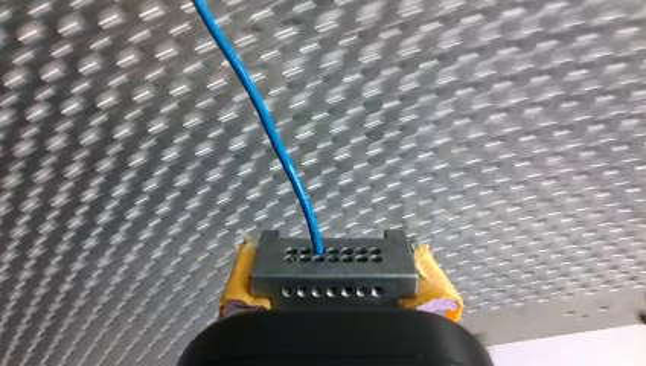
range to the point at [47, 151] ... 26.8 cm
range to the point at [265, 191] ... 29.6 cm
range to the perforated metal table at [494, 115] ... 26.5 cm
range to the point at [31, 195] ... 28.8 cm
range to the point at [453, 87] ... 25.2 cm
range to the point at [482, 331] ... 42.4 cm
